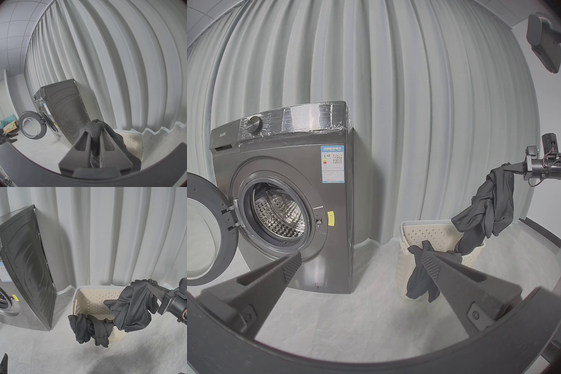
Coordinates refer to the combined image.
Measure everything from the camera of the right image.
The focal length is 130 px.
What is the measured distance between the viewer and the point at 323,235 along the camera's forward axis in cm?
42.5

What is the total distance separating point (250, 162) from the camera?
12.84 inches

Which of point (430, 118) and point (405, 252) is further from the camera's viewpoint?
point (430, 118)

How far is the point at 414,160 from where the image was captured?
83.8cm

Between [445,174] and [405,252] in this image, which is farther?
[445,174]

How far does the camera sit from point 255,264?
44.3cm

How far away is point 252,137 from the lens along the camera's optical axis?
290mm

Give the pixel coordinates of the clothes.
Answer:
(490,207)

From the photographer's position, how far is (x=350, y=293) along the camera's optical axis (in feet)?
1.791

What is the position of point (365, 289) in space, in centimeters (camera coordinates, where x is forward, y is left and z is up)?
(59.2, 3.3, -56.2)

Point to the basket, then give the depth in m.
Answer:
(419, 230), 0.688 m

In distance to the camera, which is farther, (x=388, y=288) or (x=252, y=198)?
(x=388, y=288)

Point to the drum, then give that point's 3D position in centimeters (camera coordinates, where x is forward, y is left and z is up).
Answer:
(277,211), at (57.2, 51.6, -13.6)

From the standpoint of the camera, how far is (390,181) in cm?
82.2

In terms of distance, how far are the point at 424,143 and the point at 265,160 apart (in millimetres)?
826

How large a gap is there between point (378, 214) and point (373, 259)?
320 mm

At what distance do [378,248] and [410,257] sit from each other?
1.721ft

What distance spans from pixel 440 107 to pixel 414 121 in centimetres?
20.5

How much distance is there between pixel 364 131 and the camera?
746 mm

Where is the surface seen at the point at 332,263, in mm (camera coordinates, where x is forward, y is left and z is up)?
(463, 161, -313)
